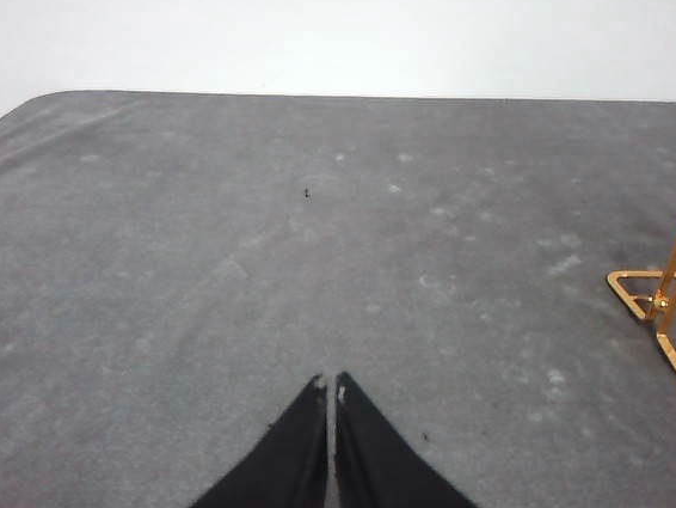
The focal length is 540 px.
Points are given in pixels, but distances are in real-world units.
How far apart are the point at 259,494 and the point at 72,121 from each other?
2.098ft

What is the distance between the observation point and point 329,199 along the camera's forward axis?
46.4 cm

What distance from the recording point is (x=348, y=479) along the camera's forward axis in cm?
10.2

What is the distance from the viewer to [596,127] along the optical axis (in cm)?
62.5

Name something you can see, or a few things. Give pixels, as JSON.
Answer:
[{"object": "cup holder", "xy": [670, 298]}]

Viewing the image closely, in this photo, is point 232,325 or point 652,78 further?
point 652,78

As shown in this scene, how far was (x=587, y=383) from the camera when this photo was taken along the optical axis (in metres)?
0.289

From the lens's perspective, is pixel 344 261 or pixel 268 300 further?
pixel 344 261

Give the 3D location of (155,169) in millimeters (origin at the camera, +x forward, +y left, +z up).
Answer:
(510, 171, 80)

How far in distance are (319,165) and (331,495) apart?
34.8cm

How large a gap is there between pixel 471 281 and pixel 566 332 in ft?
0.224

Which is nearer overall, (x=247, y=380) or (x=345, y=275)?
(x=247, y=380)

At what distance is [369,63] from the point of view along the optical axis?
0.699 metres

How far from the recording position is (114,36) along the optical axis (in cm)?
67.5

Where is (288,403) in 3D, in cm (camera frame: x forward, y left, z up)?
(27.2, 2.5, -7.5)

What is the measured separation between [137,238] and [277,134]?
0.785 ft

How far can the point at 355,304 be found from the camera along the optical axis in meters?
0.341

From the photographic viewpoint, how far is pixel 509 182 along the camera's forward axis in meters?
0.498
